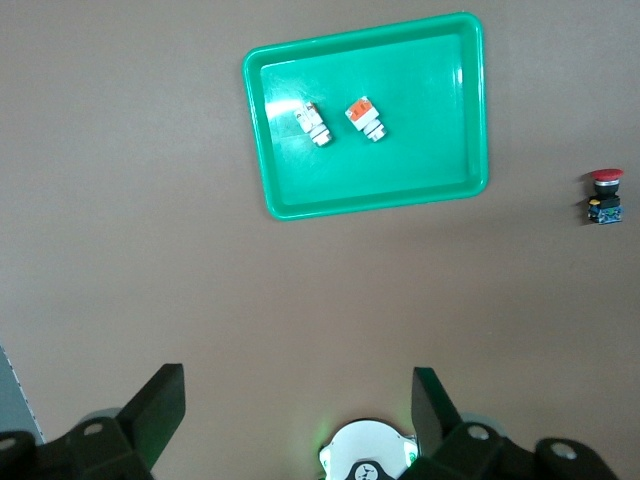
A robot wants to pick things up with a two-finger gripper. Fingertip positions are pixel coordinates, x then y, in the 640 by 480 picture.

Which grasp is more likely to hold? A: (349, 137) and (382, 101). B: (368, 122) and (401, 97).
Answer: A

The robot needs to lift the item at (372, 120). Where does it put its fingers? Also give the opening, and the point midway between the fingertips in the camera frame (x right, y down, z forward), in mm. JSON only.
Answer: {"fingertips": [[351, 134], [382, 108]], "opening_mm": 58, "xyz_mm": [65, -183, 578]}

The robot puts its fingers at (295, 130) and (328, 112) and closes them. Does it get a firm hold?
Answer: Yes

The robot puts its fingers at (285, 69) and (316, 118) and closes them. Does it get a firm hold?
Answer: No

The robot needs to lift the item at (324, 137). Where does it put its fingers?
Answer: [[300, 134], [328, 116]]

